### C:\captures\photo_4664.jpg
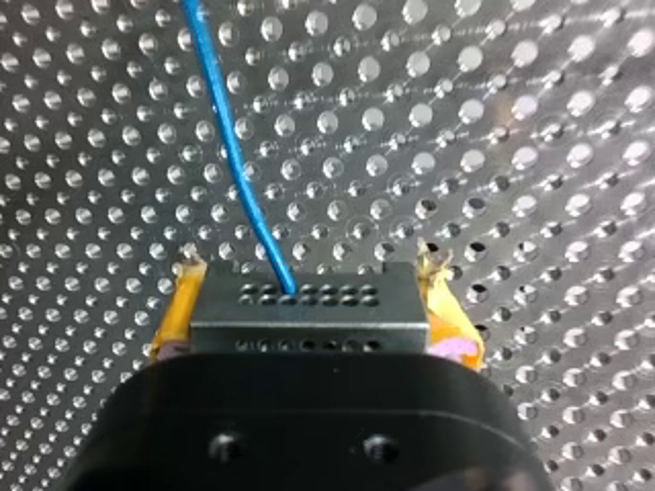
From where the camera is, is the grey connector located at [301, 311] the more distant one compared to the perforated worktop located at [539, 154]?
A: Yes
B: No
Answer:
B: No
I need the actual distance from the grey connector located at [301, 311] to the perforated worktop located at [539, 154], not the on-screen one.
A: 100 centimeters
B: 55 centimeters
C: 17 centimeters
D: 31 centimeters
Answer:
C: 17 centimeters
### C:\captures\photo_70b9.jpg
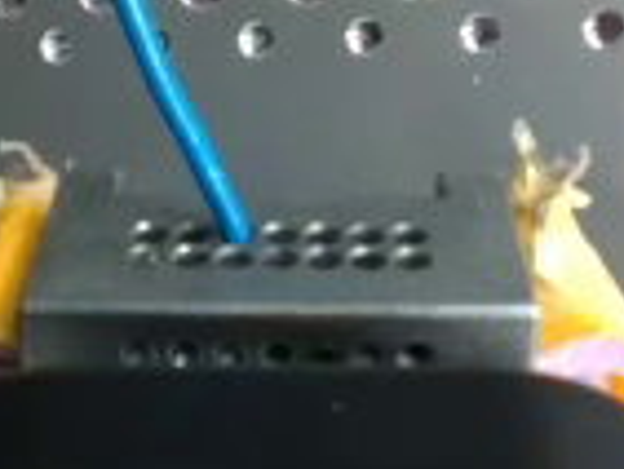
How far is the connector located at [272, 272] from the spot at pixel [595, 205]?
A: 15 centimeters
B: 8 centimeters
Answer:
A: 15 centimeters
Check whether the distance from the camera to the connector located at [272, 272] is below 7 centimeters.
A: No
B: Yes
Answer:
A: No
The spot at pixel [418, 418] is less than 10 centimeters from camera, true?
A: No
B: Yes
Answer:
B: Yes
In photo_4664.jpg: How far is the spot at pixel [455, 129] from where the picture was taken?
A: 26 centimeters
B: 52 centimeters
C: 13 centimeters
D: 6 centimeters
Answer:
A: 26 centimeters
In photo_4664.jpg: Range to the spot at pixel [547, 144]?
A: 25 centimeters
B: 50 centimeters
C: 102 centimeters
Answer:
A: 25 centimeters
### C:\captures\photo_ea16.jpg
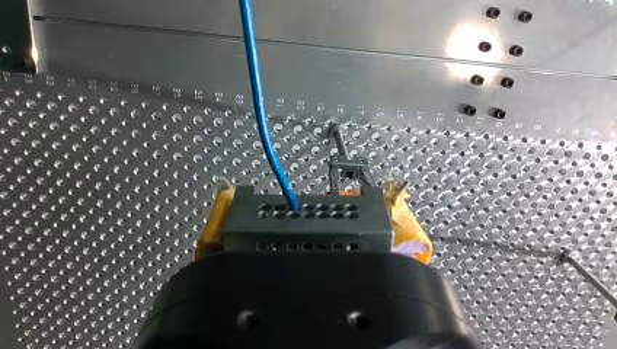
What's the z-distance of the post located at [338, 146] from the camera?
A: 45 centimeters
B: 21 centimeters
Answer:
A: 45 centimeters
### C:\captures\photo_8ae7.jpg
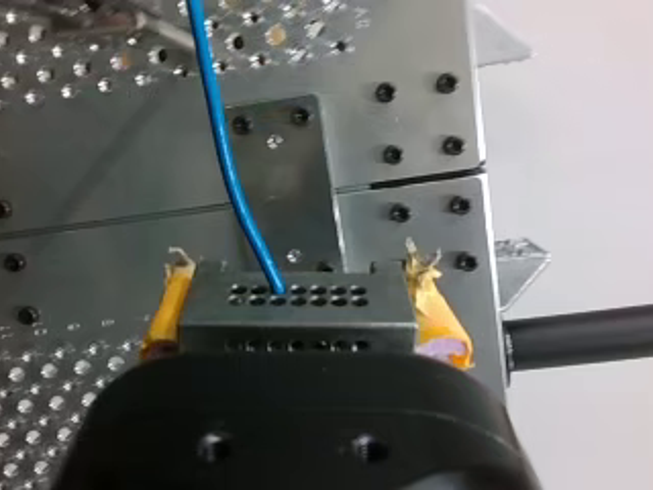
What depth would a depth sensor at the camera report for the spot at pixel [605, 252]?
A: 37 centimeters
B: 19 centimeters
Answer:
A: 37 centimeters
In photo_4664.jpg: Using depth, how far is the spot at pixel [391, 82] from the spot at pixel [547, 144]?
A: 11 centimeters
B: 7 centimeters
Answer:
B: 7 centimeters
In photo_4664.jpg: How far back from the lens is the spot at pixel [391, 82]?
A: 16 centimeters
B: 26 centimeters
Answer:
B: 26 centimeters
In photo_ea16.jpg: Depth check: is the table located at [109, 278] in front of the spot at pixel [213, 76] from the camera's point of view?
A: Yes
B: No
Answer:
B: No
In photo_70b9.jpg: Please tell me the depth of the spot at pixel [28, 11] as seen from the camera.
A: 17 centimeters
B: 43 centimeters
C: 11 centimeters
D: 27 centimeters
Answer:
D: 27 centimeters
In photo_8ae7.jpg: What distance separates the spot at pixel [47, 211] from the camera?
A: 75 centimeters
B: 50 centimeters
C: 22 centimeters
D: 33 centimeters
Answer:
D: 33 centimeters
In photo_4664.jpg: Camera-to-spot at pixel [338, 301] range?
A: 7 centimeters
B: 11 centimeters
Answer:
B: 11 centimeters
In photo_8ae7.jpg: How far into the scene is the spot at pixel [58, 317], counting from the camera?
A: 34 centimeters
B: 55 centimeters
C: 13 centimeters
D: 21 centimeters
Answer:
A: 34 centimeters
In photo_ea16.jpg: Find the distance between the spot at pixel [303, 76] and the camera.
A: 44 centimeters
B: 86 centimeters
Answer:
A: 44 centimeters
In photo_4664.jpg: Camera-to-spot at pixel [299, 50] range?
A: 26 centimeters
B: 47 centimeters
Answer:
A: 26 centimeters
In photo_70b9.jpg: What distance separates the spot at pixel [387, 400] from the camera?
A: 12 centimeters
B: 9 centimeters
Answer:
B: 9 centimeters
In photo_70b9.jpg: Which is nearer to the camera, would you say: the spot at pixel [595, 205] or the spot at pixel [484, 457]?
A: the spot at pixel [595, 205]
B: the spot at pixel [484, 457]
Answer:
B: the spot at pixel [484, 457]
